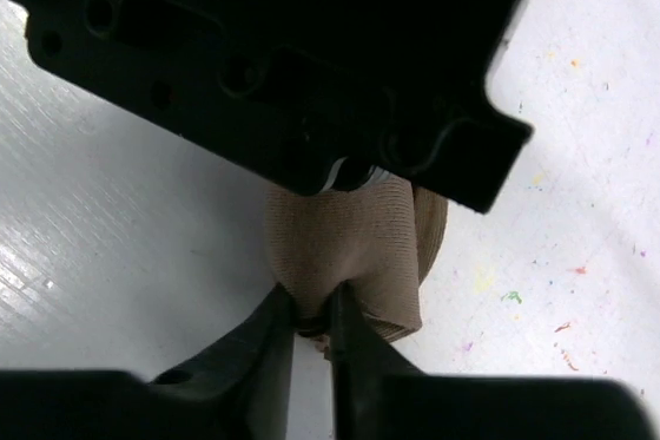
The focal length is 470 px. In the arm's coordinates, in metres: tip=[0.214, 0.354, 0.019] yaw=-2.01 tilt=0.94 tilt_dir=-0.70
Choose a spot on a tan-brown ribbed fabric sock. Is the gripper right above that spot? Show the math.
Tan-brown ribbed fabric sock: at (373, 237)
Spot straight below the gripper: (312, 293)
Error right in the image ≈ 0.008 m
Error up in the image ≈ 0.017 m
Image right, in the arm's axes = (cos(yaw), sin(yaw)) = (cos(-2.01), sin(-2.01)) = (-0.425, -0.905)
Image up, in the arm's axes = (-sin(yaw), cos(yaw)) = (0.905, -0.425)
Move = error right × image right + error up × image up = 0.008 × (-0.425, -0.905) + 0.017 × (0.905, -0.425) = (0.012, -0.014) m
New position = tip + move = (0.214, 0.354) + (0.012, -0.014) = (0.226, 0.340) m
Distance to move = √(0.012² + (-0.014)²) = 0.018 m
Lined up (within 0.02 m)? 0.018 < 0.02, so yes
